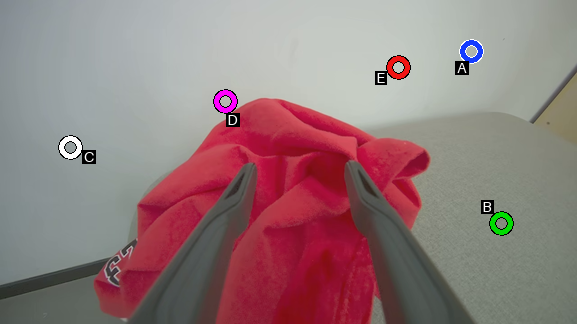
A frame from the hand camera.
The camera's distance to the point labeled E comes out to 0.427m.
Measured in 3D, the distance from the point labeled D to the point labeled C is 0.238m.
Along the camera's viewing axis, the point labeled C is 0.317m out.
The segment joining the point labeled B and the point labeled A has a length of 0.401m.
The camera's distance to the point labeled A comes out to 0.462m.
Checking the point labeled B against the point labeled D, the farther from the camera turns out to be the point labeled D.
